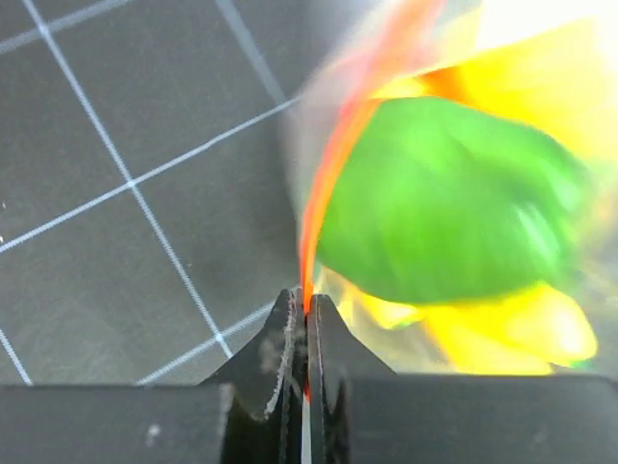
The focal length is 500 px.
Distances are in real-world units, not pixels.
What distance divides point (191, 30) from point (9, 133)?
4.98 inches

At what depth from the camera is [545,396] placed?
0.033m

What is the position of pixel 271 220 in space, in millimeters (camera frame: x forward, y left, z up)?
(318, 24, 7)

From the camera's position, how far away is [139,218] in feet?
0.992

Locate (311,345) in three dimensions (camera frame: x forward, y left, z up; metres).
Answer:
(0.100, -0.001, -0.023)

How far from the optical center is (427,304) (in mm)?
173

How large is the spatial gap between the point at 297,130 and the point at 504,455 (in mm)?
308

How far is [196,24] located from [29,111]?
0.115m

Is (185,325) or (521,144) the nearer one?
(521,144)

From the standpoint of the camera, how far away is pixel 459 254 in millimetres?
162

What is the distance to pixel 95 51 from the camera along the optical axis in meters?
0.309

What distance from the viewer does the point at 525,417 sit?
0.106 ft

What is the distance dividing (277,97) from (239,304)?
5.34 inches

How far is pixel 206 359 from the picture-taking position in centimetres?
30.1

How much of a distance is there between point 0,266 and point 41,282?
0.94 inches

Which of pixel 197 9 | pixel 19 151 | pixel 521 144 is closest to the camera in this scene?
pixel 521 144

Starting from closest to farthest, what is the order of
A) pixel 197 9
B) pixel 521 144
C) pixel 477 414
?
pixel 477 414 → pixel 521 144 → pixel 197 9

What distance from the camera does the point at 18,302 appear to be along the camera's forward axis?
28.4 cm

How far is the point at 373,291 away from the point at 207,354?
157 millimetres

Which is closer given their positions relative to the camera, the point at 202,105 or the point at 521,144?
the point at 521,144

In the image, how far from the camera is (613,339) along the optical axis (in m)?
0.357

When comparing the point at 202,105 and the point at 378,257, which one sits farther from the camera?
the point at 202,105

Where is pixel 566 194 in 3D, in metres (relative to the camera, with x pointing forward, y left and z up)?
(0.155, -0.082, 0.012)
